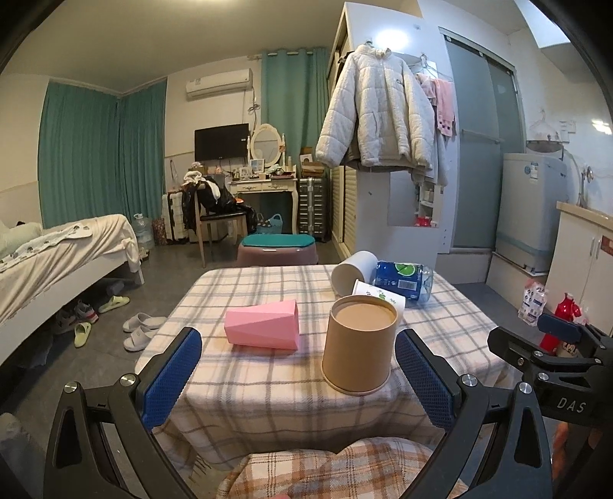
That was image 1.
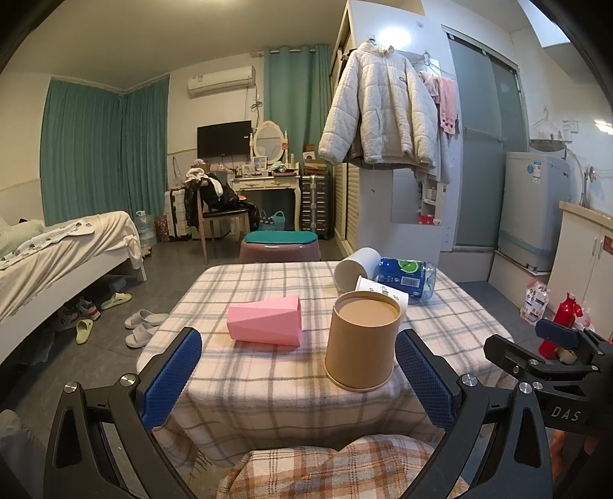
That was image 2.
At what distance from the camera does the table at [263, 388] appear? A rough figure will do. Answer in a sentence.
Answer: The table at [263, 388] has a depth from the camera of 24 cm.
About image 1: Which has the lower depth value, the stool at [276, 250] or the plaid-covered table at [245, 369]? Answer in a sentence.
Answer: Measured from the camera, the closer of the stool at [276, 250] and the plaid-covered table at [245, 369] is the plaid-covered table.
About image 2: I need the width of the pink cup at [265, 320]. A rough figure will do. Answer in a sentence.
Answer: The width across the pink cup at [265, 320] works out to 6 cm.
